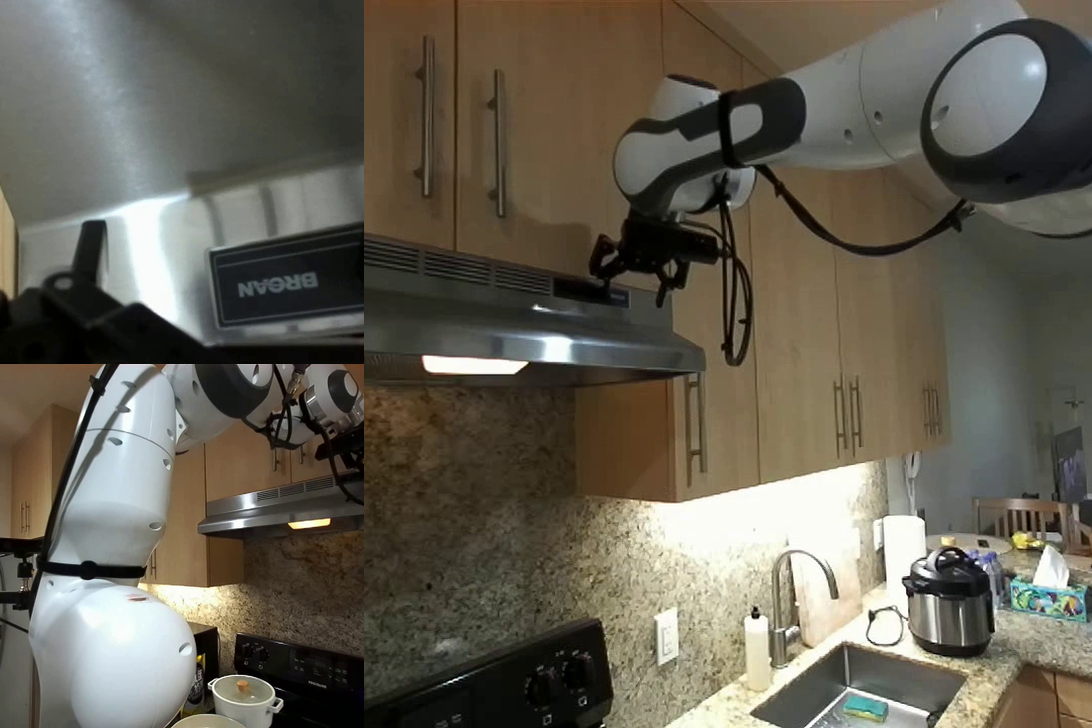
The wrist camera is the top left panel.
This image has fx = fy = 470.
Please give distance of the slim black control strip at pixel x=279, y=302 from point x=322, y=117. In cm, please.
7.1 cm
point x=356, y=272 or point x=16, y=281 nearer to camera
point x=356, y=272
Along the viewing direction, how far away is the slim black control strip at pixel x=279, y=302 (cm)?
18.1 cm
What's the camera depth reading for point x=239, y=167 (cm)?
19.2 cm
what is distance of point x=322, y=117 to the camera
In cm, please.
17.4 cm
